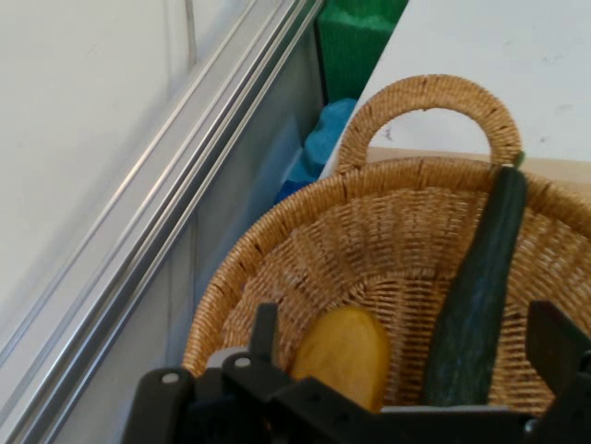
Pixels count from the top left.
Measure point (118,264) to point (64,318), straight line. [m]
Approx. 0.059 m

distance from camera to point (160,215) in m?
Approx. 0.496 m

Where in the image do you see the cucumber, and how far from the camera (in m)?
(476,300), 0.293 m

